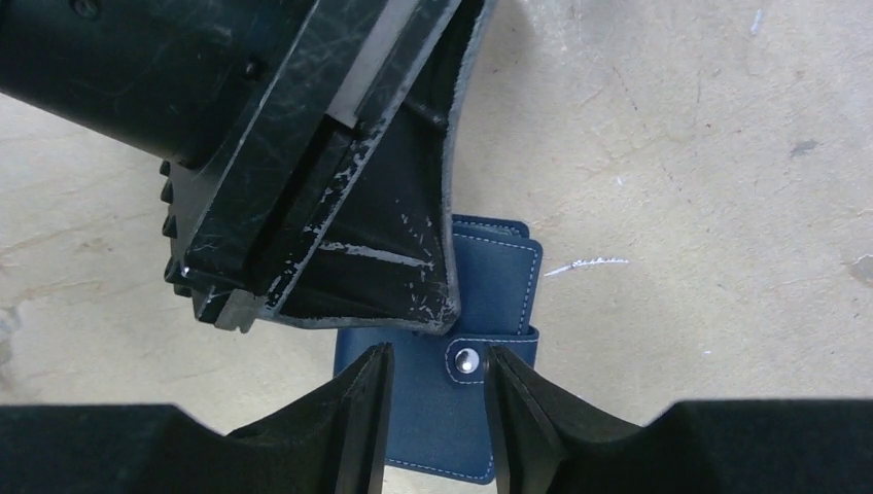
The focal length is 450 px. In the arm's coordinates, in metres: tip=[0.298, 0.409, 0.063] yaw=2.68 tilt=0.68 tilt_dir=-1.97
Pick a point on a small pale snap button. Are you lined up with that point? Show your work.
Small pale snap button: pixel (467, 357)
Where the gripper would land if it went straight down: (443, 326)
Gap right in the image ≈ 0.010 m
Gap up in the image ≈ -0.006 m
Image right, in the arm's axes = (cos(yaw), sin(yaw)) = (cos(2.68), sin(2.68)) = (-0.895, 0.445)
Image up, in the arm's axes = (-sin(yaw), cos(yaw)) = (-0.445, -0.895)
Move = gap right · image right + gap up · image up = 0.010 · (-0.895, 0.445) + (-0.006) · (-0.445, -0.895) = (-0.006, 0.010) m
Target = tip + move = (0.298, 0.409) + (-0.006, 0.010) = (0.292, 0.419) m
Distance to move = √((-0.006)² + 0.010²) = 0.012 m
Lined up (within 0.02 m)? 0.012 < 0.02, so yes
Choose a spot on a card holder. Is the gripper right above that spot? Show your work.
Card holder: pixel (438, 426)
Where the gripper would land if it went straight down: (443, 326)
Gap right in the image ≈ -0.002 m
Gap up in the image ≈ -0.038 m
Image right, in the arm's axes = (cos(yaw), sin(yaw)) = (cos(2.68), sin(2.68)) = (-0.895, 0.445)
Image up, in the arm's axes = (-sin(yaw), cos(yaw)) = (-0.445, -0.895)
Move = gap right · image right + gap up · image up = -0.002 · (-0.895, 0.445) + (-0.038) · (-0.445, -0.895) = (0.019, 0.033) m
Target = tip + move = (0.298, 0.409) + (0.019, 0.033) = (0.317, 0.442) m
Distance to move = √(0.019² + 0.033²) = 0.038 m
Lined up (within 0.02 m)? 0.038 ≥ 0.02, so no
